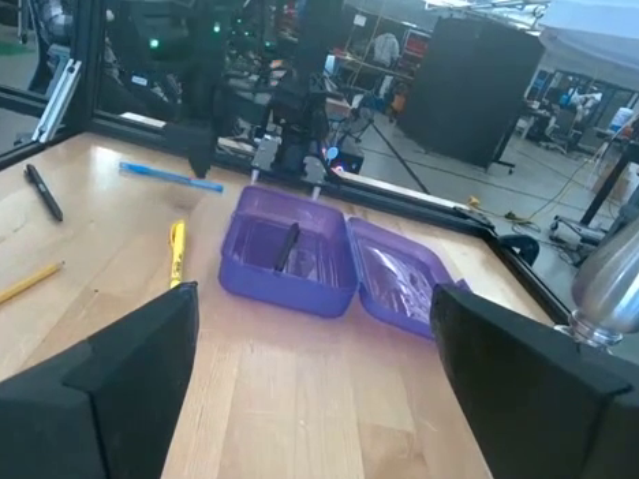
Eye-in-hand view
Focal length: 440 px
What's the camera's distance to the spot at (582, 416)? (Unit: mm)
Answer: 66 mm.
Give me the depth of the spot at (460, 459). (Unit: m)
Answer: 0.330 m.
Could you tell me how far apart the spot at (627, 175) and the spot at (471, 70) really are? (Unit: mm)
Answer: 1727 mm.
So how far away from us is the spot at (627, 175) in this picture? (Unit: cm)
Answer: 386.4 cm.
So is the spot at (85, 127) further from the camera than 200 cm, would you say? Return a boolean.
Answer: False
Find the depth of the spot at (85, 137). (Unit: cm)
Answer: 67.3 cm.
